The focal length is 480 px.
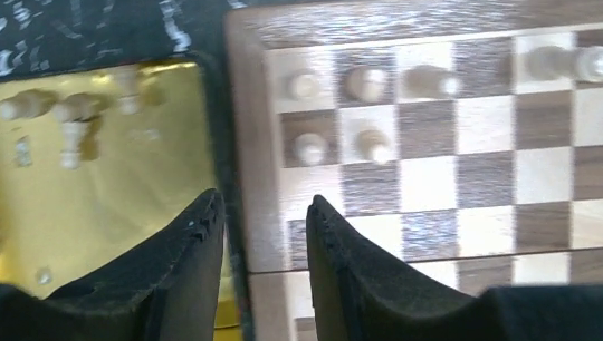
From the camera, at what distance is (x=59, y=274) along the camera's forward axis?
11.47 inches

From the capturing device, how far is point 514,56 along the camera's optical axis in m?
0.249

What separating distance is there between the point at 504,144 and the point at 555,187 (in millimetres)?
38

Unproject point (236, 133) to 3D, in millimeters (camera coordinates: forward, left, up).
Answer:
(254, 35, 20)

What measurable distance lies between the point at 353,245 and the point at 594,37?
0.718 feet

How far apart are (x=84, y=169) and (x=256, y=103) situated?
113 mm

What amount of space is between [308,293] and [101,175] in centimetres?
13.8

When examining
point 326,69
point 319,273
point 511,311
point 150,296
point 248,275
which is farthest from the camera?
point 248,275

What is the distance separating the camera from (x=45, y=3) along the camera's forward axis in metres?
0.257

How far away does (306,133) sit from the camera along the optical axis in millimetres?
254

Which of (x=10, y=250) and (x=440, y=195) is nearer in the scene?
(x=440, y=195)

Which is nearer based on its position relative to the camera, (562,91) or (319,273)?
(319,273)

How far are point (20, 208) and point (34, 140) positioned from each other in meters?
0.044

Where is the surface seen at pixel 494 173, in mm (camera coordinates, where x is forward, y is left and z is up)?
(263, -102, -1)

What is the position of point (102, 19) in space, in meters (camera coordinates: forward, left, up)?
(0.261, 0.112, 0.085)

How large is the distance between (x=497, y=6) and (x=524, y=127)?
0.064m

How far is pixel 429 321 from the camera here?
0.043 metres

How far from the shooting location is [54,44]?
26.3cm

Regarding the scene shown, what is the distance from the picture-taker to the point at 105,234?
0.286 m

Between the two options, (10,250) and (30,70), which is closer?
(30,70)

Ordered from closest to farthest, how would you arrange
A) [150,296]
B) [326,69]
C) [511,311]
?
[511,311] < [150,296] < [326,69]

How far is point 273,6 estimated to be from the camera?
0.788ft

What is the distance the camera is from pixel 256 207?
0.263 meters
